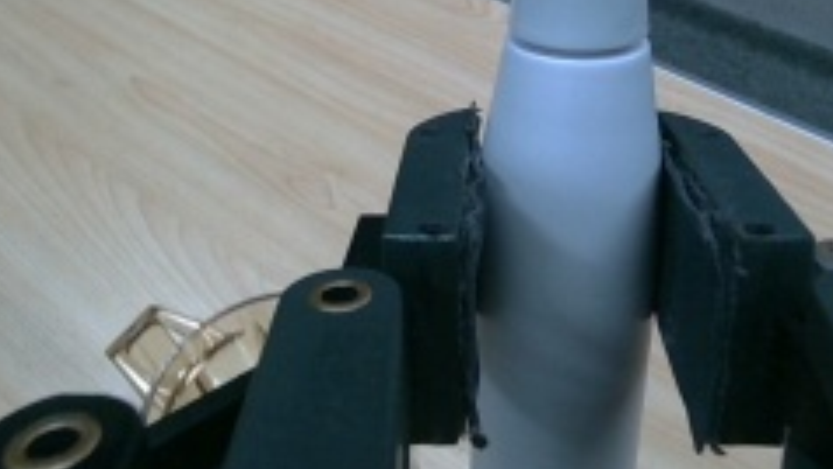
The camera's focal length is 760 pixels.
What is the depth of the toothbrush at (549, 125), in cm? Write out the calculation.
Actual span ~ 2.0 cm
Opposite edges: (484, 123), (656, 129)
Apparent span = sqrt((656 - 484)**2 + (129 - 123)**2) = 172 px
Depth = focal length * actual span / apparent span = 760 * 2.0 / 172 = 8.8 cm
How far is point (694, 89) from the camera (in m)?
0.448
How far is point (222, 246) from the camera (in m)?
0.361
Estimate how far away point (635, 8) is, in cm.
8.5
